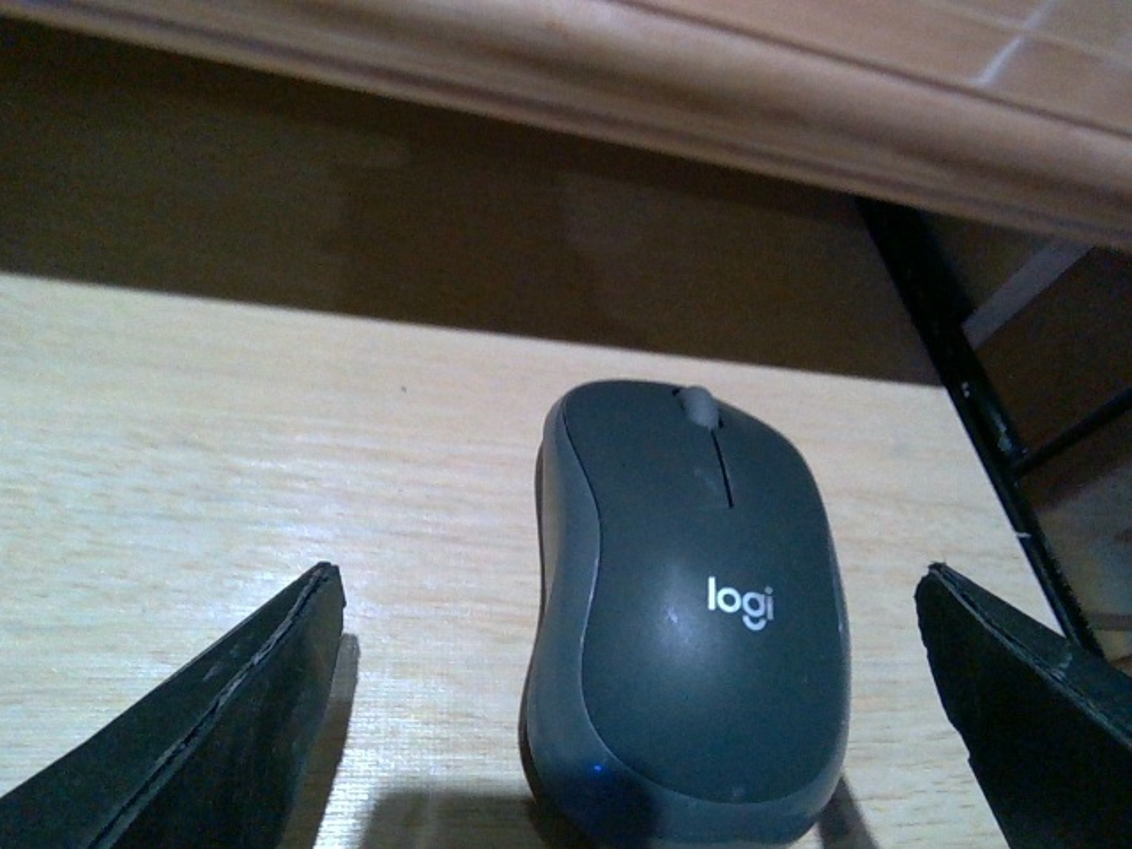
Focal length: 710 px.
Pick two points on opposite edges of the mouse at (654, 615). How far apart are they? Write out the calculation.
Actual size ≈ 5.4 cm
Edge pixels: (540, 608), (848, 629)
Size in pixels = √((848 - 540)² + (629 - 608)²) = 309 px
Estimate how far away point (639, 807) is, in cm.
10.1
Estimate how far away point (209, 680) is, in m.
0.074
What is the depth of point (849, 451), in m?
0.192
